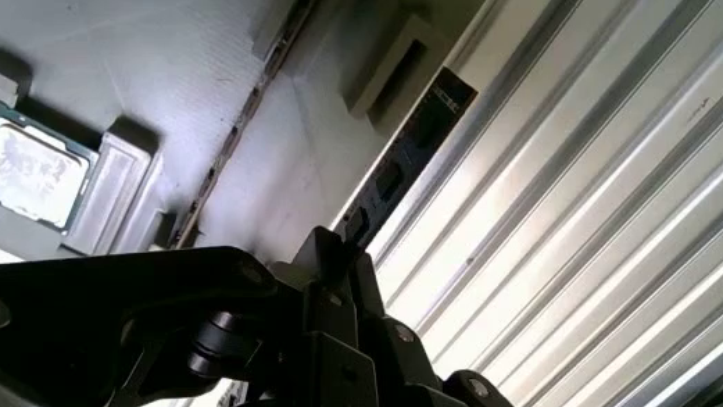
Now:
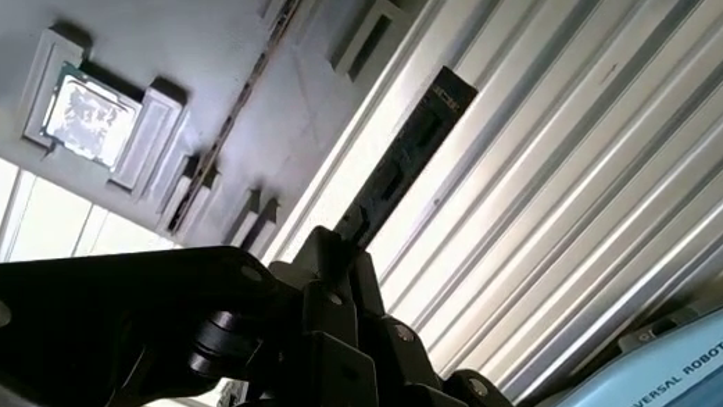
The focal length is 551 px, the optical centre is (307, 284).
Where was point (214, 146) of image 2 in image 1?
[194, 204]
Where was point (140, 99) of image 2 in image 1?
[96, 147]
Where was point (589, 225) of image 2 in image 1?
[656, 291]
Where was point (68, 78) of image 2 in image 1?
[0, 121]
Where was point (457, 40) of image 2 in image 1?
[506, 70]
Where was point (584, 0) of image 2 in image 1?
[673, 19]
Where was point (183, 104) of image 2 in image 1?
[153, 153]
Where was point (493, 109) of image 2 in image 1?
[547, 154]
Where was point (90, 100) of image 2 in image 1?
[30, 149]
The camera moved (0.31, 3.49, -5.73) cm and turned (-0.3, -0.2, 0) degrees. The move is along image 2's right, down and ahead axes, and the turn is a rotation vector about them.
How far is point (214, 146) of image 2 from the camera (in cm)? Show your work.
Match in image 1: (194, 204)
Lens distortion: small
Corrected for the turn = (194, 204) rotated by (0.3, 0.2, 0) degrees = (196, 201)
Parallax in y = 201 - 146 = 55 px
Pixels from centre = 201 - 284 = -83 px
Depth = (focal length · move down - pixels from centre · move ahead) / parallax = (551 · 3.49 - (-83) · (-5.73)) / 55 = (1922.99 - 475.59) / 55 = 1447.4 / 55 = 26.3 cm
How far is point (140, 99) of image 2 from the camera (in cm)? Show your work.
Match in image 1: (96, 147)
Lens distortion: small
Corrected for the turn = (96, 147) rotated by (0.3, 0.2, 0) degrees = (98, 144)
Parallax in y = 144 - 99 = 45 px
Pixels from centre = 144 - 284 = -140 px
Depth = (focal length · move down - pixels from centre · move ahead) / parallax = (551 · 3.49 - (-140) · (-5.73)) / 45 = (1922.99 - 802.2) / 45 = 1120.79 / 45 = 24.9 cm
